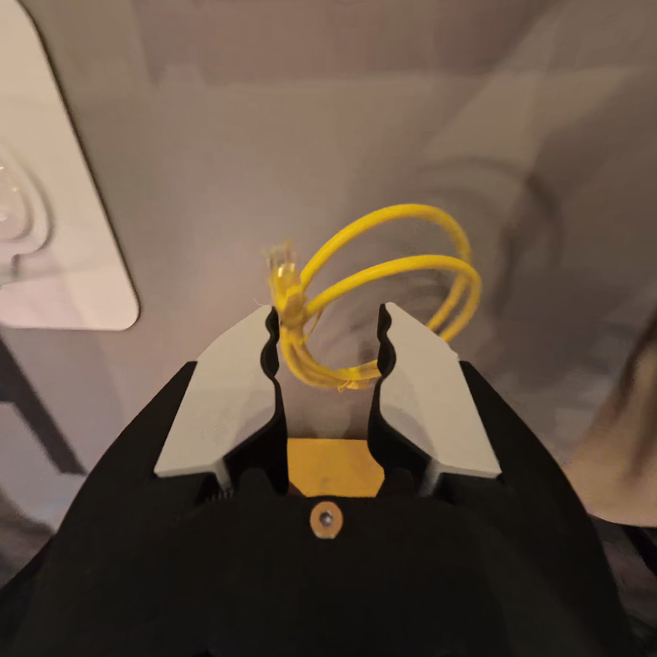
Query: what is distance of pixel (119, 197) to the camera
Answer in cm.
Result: Somewhere near 20.6 centimeters.
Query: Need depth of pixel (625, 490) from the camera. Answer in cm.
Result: About 26.9 centimeters from the camera.
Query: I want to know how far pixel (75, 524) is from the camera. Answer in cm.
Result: Estimated at 5.2 centimeters.
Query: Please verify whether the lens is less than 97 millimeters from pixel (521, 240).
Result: No
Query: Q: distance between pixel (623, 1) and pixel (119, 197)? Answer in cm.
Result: They're about 31.6 centimeters apart.
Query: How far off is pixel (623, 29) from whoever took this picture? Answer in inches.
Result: I'd say 5.5 inches.
